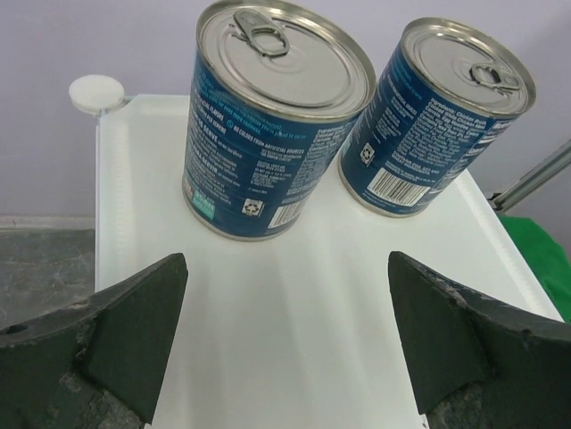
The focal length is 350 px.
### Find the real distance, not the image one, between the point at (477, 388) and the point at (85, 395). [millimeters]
88 millimeters.

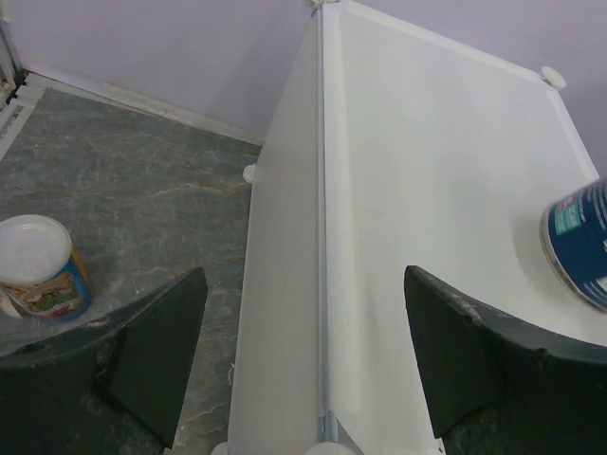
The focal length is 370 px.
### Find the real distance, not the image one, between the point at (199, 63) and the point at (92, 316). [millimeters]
374 millimeters.

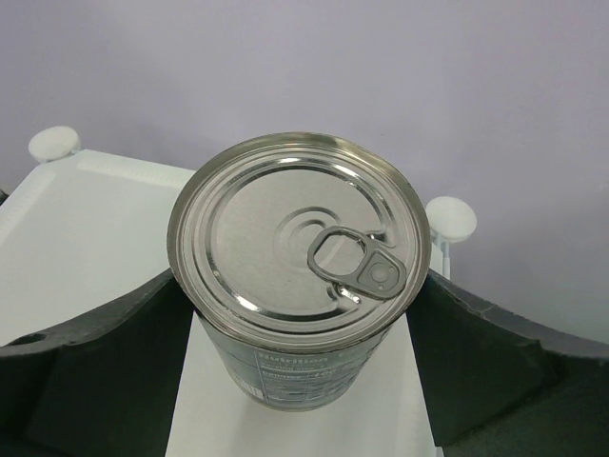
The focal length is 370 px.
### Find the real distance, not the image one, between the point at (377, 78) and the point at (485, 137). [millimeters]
94 millimeters.

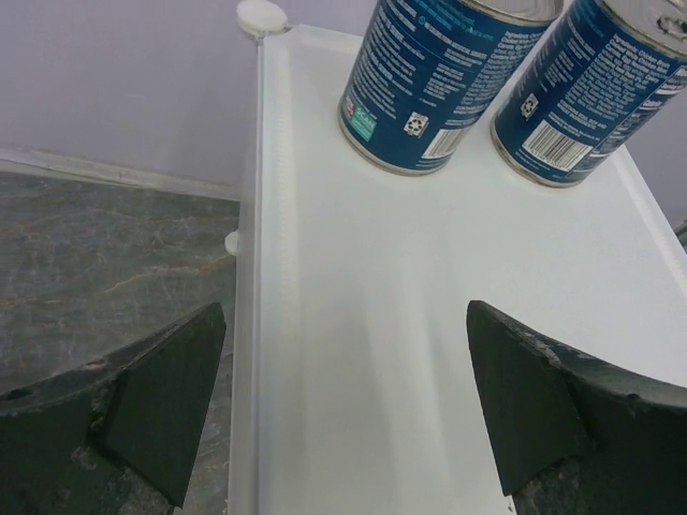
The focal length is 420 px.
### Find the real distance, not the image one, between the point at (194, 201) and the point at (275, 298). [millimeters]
426 millimeters.

